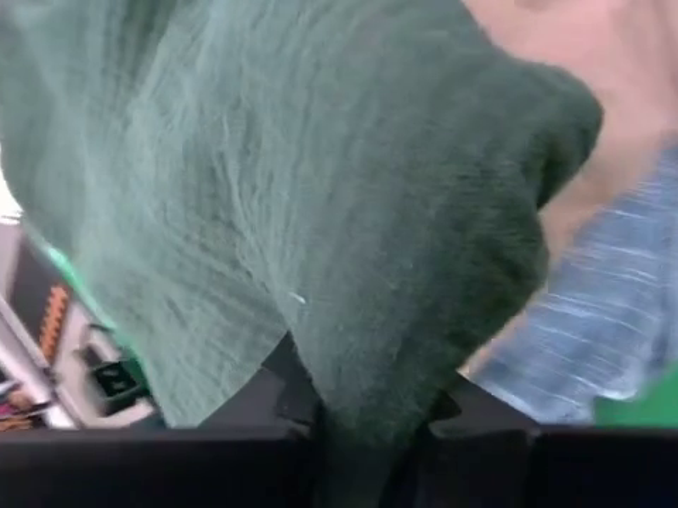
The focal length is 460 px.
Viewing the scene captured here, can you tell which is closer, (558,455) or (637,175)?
(558,455)

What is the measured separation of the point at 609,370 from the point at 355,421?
18.6cm

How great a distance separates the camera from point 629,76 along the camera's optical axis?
0.176 metres

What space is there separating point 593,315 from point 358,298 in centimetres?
16.9

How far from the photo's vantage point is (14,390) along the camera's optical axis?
231.4 cm

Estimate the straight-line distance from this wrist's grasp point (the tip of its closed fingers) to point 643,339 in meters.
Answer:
0.164

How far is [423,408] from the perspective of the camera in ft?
0.218

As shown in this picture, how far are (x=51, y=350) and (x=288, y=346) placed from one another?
2.687m

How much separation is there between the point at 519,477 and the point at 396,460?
34mm

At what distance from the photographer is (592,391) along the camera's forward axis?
0.220 meters

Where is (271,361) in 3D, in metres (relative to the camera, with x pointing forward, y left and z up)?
(0.074, 0.011, -0.018)

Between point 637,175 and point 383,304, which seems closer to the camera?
point 383,304

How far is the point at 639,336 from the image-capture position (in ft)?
0.683

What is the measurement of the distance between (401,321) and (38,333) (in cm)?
280.0

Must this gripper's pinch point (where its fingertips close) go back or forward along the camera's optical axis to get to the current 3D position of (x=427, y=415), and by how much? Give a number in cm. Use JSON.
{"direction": "back", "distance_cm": 4.5}

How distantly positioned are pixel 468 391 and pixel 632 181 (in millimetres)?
164

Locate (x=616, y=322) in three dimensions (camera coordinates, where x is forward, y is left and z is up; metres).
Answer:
(0.208, -0.119, -0.030)

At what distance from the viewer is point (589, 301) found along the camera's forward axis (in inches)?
8.22

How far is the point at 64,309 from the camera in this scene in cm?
213.9

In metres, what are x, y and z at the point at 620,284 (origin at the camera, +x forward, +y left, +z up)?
(0.204, -0.118, -0.013)

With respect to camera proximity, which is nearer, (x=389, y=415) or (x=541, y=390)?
(x=389, y=415)

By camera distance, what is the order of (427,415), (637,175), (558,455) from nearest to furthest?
(558,455)
(427,415)
(637,175)

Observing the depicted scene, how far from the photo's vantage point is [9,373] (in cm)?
242.7

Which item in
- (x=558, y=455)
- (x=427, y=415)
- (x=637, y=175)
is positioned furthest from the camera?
(x=637, y=175)

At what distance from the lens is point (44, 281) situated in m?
2.222

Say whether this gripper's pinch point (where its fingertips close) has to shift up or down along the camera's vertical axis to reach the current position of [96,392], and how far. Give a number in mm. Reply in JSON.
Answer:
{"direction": "down", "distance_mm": 118}

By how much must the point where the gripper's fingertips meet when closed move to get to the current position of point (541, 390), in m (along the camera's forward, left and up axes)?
(0.116, -0.095, -0.046)
